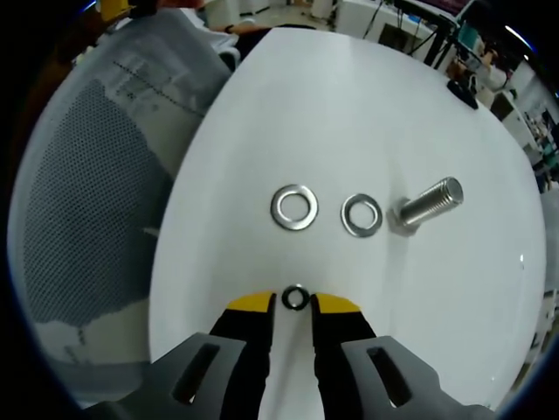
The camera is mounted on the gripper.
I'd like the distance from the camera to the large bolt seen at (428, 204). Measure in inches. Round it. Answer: Around 4 inches.
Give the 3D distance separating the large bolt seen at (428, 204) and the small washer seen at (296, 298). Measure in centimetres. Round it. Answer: Around 11 centimetres.
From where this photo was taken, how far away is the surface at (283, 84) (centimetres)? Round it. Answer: Around 19 centimetres.
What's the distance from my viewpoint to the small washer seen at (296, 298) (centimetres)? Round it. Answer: Around 12 centimetres.
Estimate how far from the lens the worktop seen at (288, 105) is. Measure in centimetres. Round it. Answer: Around 17 centimetres.
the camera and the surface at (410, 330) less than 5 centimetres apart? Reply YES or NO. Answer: NO.
